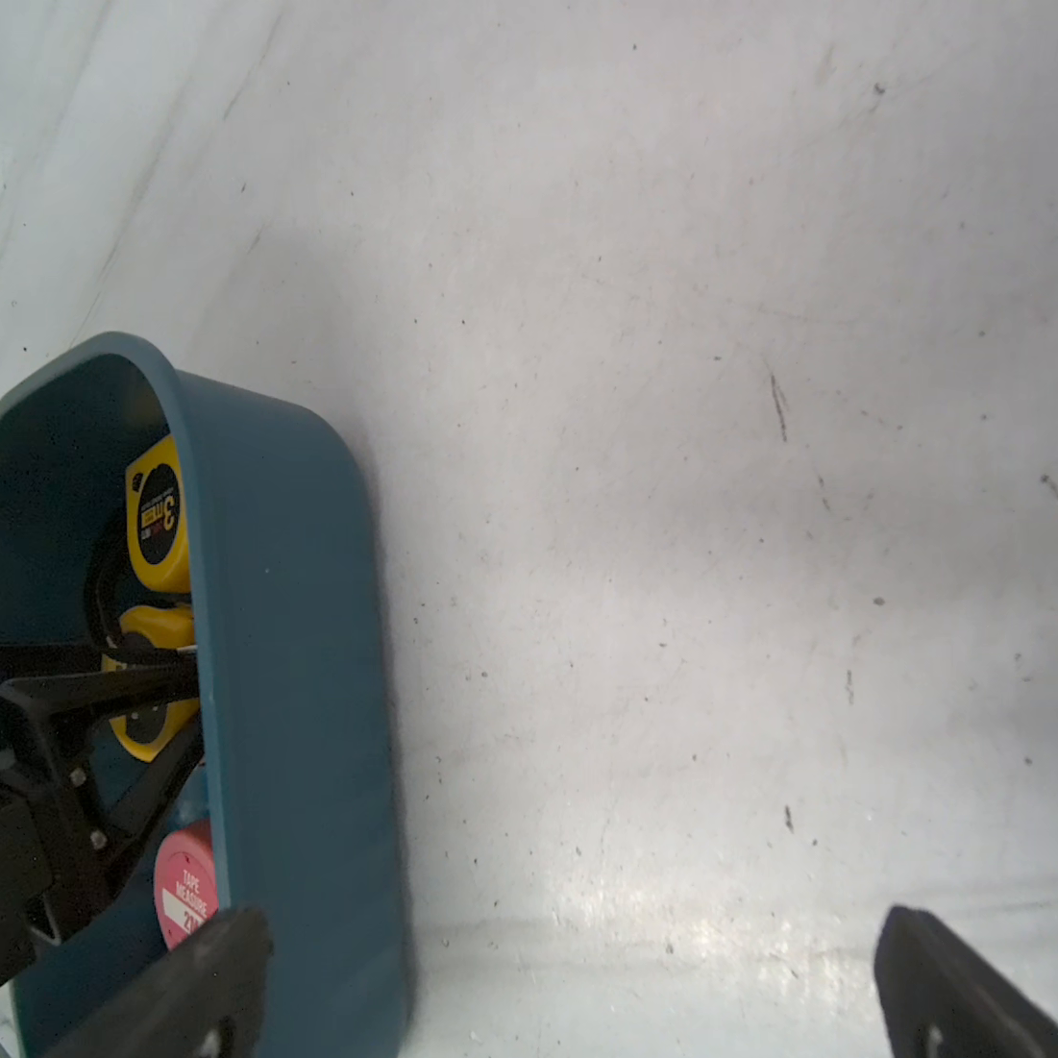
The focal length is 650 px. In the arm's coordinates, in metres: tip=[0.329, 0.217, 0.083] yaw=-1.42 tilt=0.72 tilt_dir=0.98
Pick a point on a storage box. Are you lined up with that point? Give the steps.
Storage box: at (295, 699)
Spot straight below the gripper: (732, 807)
Error right in the image ~ -0.104 m
Error up in the image ~ 0.020 m
Image right, in the arm's axes = (cos(yaw), sin(yaw)) = (cos(-1.42), sin(-1.42)) = (0.150, -0.989)
Image up, in the arm's axes = (-sin(yaw), cos(yaw)) = (0.989, 0.150)
Move = error right * image right + error up * image up = -0.104 * (0.150, -0.989) + 0.020 * (0.989, 0.150) = (0.004, 0.106) m
New position = tip + move = (0.329, 0.217) + (0.004, 0.106) = (0.333, 0.323) m
Length of the move = sqrt(0.004**2 + 0.106**2) = 0.106 m
Lined up (within 0.02 m)? 0.106 >= 0.02, so no
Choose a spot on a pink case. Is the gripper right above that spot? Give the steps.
Pink case: at (183, 889)
Spot straight below the gripper: (732, 807)
Error right in the image ~ -0.209 m
Error up in the image ~ -0.062 m
Image right, in the arm's axes = (cos(yaw), sin(yaw)) = (cos(-1.42), sin(-1.42)) = (0.150, -0.989)
Image up, in the arm's axes = (-sin(yaw), cos(yaw)) = (0.989, 0.150)
Move = error right * image right + error up * image up = -0.209 * (0.150, -0.989) + (-0.062) * (0.989, 0.150) = (-0.093, 0.197) m
New position = tip + move = (0.329, 0.217) + (-0.093, 0.197) = (0.236, 0.414) m
Length of the move = sqrt((-0.093)**2 + 0.197**2) = 0.218 m
Lined up (within 0.02 m)? 0.218 >= 0.02, so no
